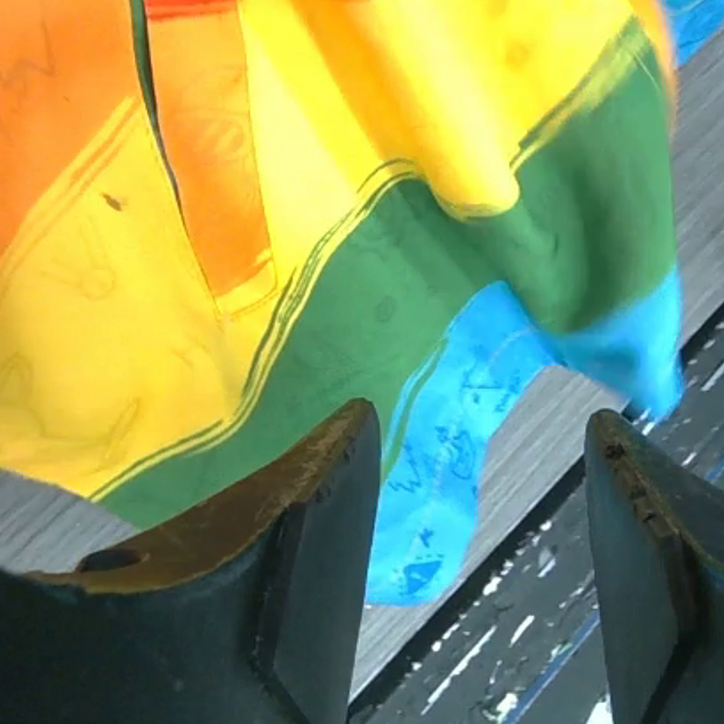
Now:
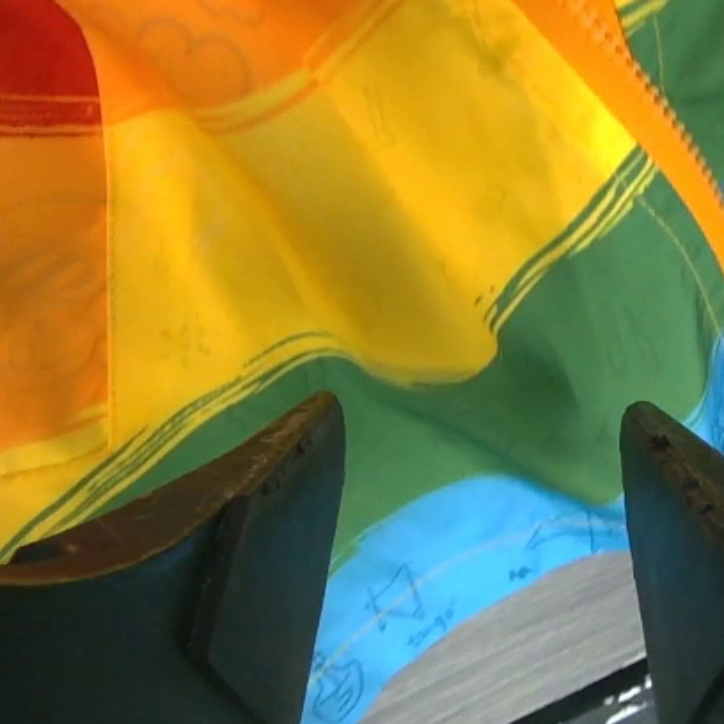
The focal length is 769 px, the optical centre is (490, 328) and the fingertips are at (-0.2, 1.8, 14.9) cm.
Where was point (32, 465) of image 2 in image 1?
[246, 303]
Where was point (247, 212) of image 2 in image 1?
[343, 65]
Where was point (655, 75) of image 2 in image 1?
out of view
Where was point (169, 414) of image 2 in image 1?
[310, 249]
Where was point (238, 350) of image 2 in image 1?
[345, 185]
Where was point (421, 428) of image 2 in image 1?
[470, 249]
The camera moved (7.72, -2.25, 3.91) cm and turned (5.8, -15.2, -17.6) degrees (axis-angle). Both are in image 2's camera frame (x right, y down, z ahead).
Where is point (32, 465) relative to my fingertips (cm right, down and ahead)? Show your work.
Match in image 1: (246, 303)
Lens distortion: small
Without the rotation = (246, 303) rotated by (-5.8, 15.2, 17.6) degrees = (461, 341)
Shift in x = 461 - 32 = 429 px
Pixels from centre = 461 - 490 = -29 px
Depth = (focal length · move right - pixels from centre · move ahead) / shift = (769 · 7.72 - (-29) · 3.91) / 429 = (5936.68 - (-113.39)) / 429 = 6050.07 / 429 = 14.1 cm
Right of the camera = (x - centre x) · depth / focal length = (32 - 490) · 14.1 / 769 = -8.4 cm
Down from the camera = (y - centre y) · depth / focal length = (465 - 328) · 14.1 / 769 = 2.5 cm
Offset = (right, down, depth) - fingertips = (-8.4, 2.5, 14.1) - (-0.2, 1.8, 14.9) = (-8.2, 0.7, -0.8) cm
Would closing now pinch that exact spot? no
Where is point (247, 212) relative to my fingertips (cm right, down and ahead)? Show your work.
Match in image 1: (343, 65)
Lens distortion: small
Without the rotation = (343, 65) rotated by (-5.8, 15.2, 17.6) degrees = (619, 149)
Shift in x = 619 - 247 = 372 px
Pixels from centre = 619 - 490 = 129 px
Depth = (focal length · move right - pixels from centre · move ahead) / shift = (769 · 7.72 - 129 · 3.91) / 372 = (5936.68 - 504.39) / 372 = 5432.29 / 372 = 14.6 cm
Right of the camera = (x - centre x) · depth / focal length = (247 - 490) · 14.6 / 769 = -4.6 cm
Down from the camera = (y - centre y) · depth / focal length = (212 - 328) · 14.6 / 769 = -2.2 cm
Offset = (right, down, depth) - fingertips = (-4.6, -2.2, 14.6) - (-0.2, 1.8, 14.9) = (-4.4, -4.0, -0.3) cm
Would closing now pinch that exact spot? no
